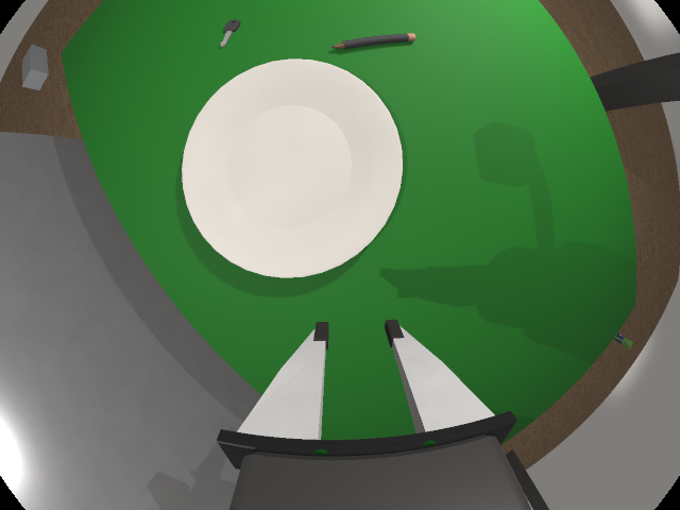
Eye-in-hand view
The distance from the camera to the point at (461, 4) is twenty centimetres.
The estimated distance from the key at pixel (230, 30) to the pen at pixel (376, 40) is eighteen centimetres.
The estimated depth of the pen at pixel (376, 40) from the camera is twenty-one centimetres.
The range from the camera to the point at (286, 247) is twenty-six centimetres.
